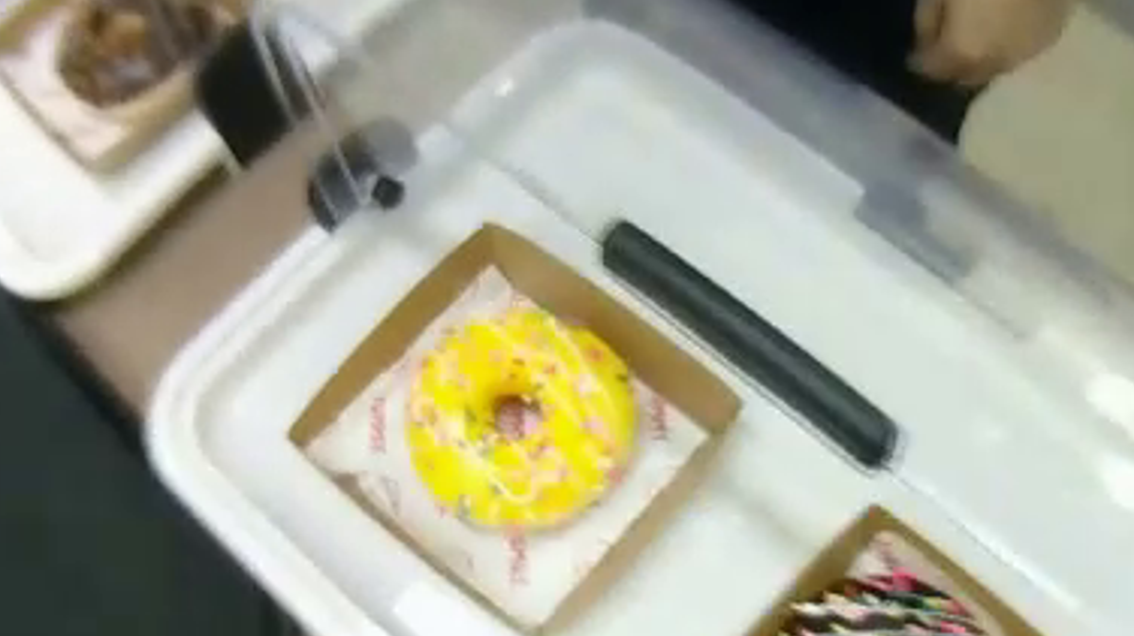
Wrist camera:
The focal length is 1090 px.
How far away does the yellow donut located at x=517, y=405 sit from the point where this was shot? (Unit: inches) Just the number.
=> 17.7
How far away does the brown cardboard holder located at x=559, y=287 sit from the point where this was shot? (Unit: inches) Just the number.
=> 18.1
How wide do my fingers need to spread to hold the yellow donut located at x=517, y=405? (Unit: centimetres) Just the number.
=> 9.0
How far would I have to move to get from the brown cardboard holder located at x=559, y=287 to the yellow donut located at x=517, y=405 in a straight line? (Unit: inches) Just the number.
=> 2.1
